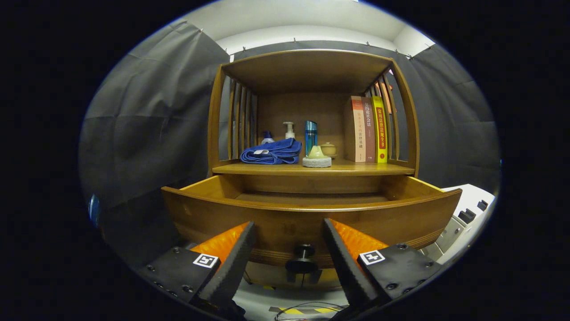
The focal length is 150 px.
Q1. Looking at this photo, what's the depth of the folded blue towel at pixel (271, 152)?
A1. 47 centimeters

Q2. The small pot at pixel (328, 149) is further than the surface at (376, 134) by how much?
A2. 14 centimeters

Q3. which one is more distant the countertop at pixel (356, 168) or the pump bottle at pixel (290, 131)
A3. The pump bottle

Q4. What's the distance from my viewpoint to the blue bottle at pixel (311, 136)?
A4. 63 centimeters

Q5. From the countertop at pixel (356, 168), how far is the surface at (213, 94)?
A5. 49 centimeters

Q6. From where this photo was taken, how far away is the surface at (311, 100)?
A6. 67 centimeters

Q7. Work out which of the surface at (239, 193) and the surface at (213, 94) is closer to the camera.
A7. The surface at (213, 94)

